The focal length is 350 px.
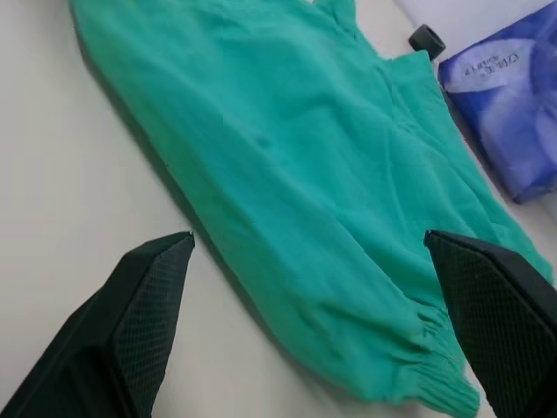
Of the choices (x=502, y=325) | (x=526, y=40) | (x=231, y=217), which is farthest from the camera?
(x=526, y=40)

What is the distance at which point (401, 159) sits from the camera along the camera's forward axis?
248 mm

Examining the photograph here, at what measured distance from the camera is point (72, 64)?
15.9cm

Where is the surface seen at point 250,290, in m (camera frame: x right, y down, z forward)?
(-0.012, 0.035, 0.147)

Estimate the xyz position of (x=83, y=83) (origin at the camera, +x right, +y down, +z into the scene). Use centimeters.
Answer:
(-9.0, -5.8, 15.7)

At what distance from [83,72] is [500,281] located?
0.182 m

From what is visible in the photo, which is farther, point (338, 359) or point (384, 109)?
point (384, 109)

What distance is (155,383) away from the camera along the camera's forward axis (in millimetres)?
73

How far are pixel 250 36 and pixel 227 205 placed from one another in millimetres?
134

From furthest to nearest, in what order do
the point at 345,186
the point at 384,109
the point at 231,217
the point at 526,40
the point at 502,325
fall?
the point at 526,40
the point at 384,109
the point at 345,186
the point at 231,217
the point at 502,325

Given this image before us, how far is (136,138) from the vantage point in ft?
0.543

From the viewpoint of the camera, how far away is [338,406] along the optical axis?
145 mm

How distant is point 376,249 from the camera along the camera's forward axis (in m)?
0.196

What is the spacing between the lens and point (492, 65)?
0.498 metres

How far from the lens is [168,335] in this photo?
8.1 centimetres

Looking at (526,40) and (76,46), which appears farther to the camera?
(526,40)

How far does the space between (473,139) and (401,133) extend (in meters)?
0.338

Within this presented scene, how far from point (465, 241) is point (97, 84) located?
6.52 inches

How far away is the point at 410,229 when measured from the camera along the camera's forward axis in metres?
0.231

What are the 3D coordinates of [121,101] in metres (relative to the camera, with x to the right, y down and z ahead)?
(-0.079, -0.054, 0.172)

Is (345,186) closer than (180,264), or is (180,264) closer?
(180,264)

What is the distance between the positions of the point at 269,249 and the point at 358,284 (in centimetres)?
4.5

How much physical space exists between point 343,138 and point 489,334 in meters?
0.169
